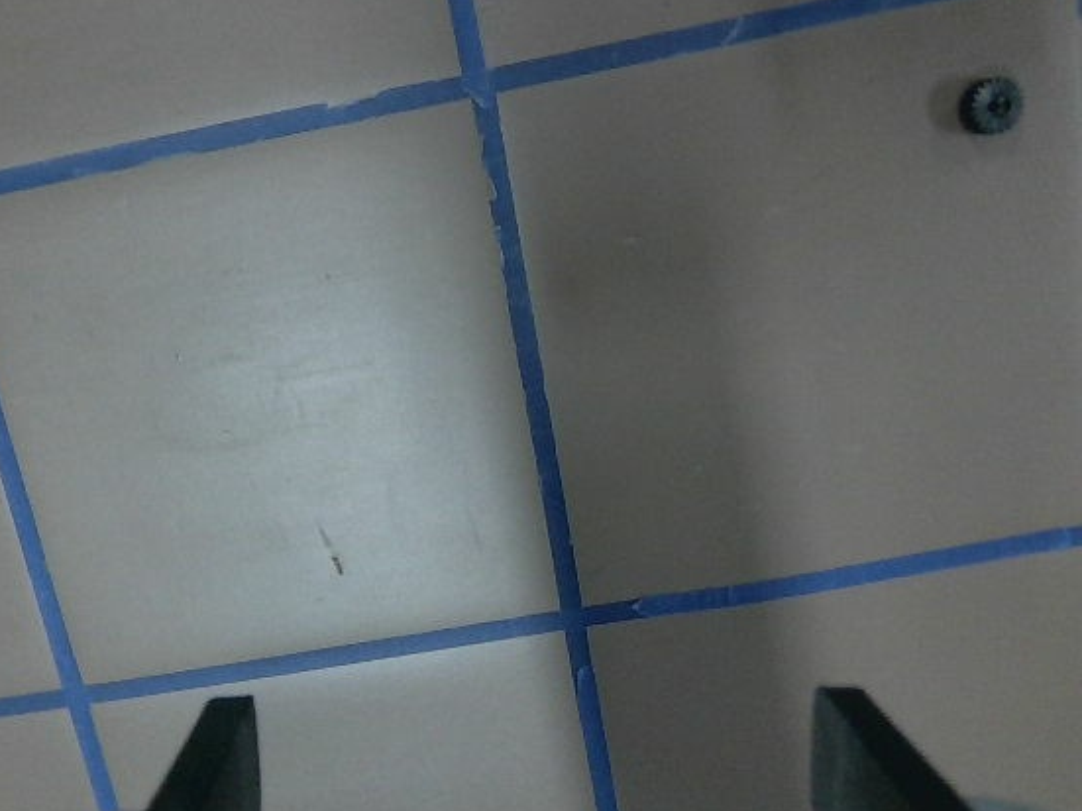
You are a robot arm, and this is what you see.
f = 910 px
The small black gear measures 0.9in across.
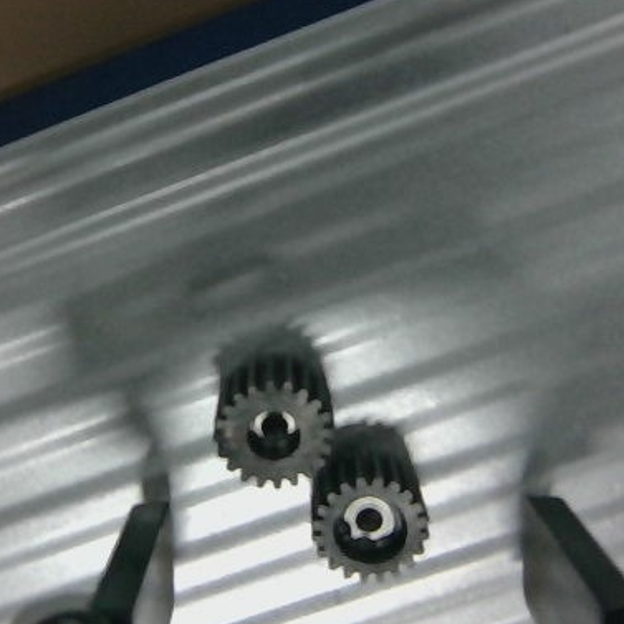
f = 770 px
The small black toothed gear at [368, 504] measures 0.8in across.
